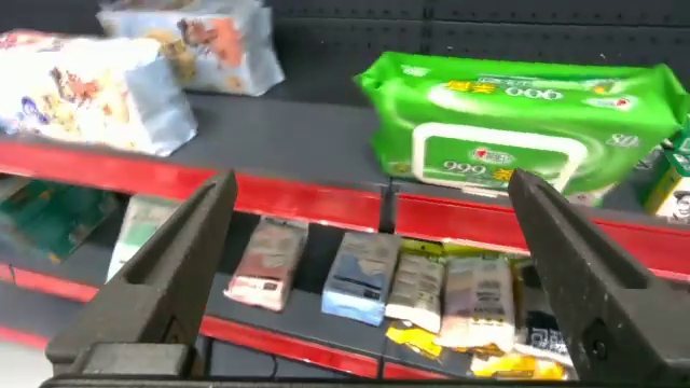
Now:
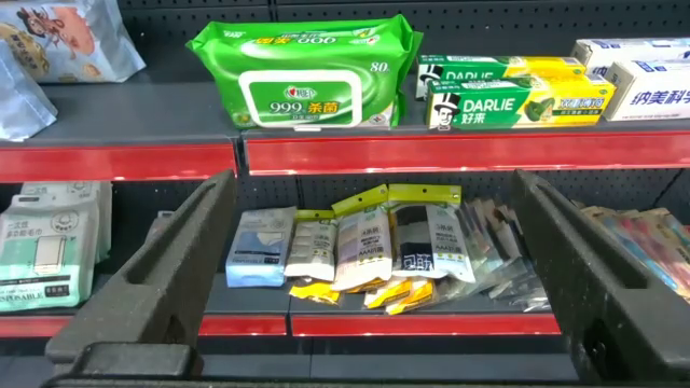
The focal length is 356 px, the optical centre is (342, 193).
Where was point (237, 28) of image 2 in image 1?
[418, 62]
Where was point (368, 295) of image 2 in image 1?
[476, 359]
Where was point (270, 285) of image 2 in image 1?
[365, 320]
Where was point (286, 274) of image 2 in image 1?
[386, 313]
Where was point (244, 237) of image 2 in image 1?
[345, 261]
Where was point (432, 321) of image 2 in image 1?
out of view
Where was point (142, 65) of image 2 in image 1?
[282, 78]
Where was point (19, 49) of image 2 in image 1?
[173, 57]
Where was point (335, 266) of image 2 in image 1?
[442, 317]
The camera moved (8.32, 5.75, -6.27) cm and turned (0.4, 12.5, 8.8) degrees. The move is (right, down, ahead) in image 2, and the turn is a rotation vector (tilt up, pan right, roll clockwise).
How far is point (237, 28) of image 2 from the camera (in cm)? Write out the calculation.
Match in image 1: (418, 62)
Lens distortion: small
Without the rotation = (418, 62) rotated by (-0.4, -12.5, -8.8) degrees = (319, 63)
Disparity in x = 319 − 237 = 82 px
Pixels from centre = 319 − 342 = -23 px
Depth = (focal length × move right − pixels from centre × move ahead) ÷ disparity = (356 × 8.32 − (-23) × (-6.27)) ÷ 82 = (2961.92 − 144.21) ÷ 82 = 2817.71 ÷ 82 = 34.4 cm
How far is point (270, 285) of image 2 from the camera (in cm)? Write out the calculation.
Match in image 1: (365, 320)
Lens distortion: small
Without the rotation = (365, 320) rotated by (-0.4, -12.5, -8.8) degrees = (307, 324)
Disparity in y = 324 − 285 = 39 px
Pixels from centre = 324 − 193 = 131 px
Depth = (focal length × move down − pixels from centre × move ahead) ÷ disparity = (356 × 5.75 − 131 × (-6.27)) ÷ 39 = (2047 − (-821.37)) ÷ 39 = 2868.37 ÷ 39 = 73.5 cm
